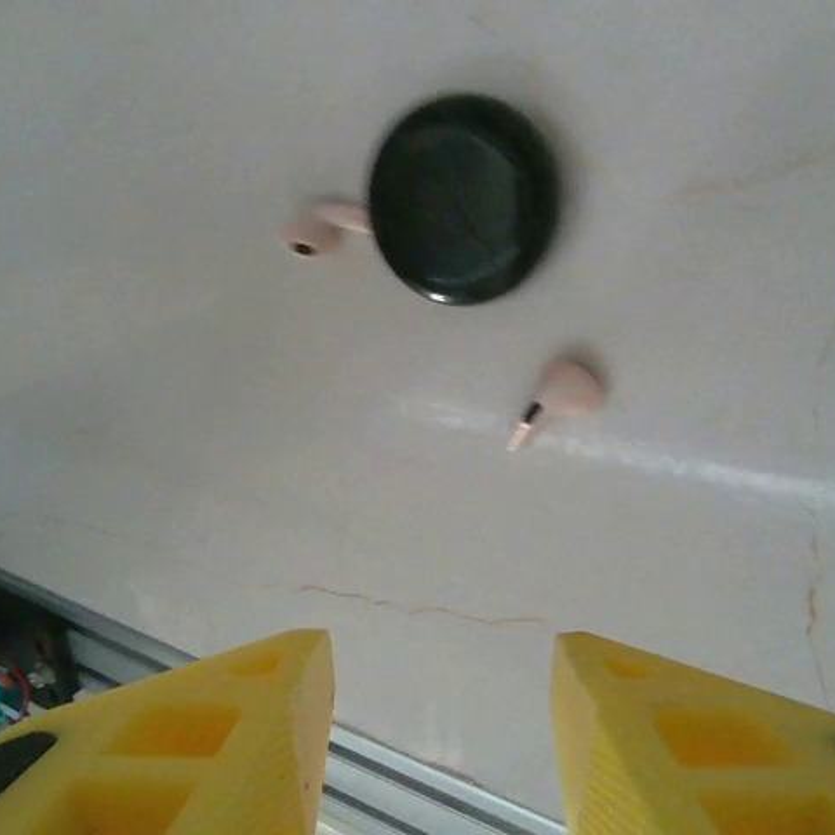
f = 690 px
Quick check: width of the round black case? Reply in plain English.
A grasp on the round black case requires a jaw opening of about 4.7 centimeters.
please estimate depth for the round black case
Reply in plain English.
The camera sees the round black case at a depth of 15.4 centimeters.
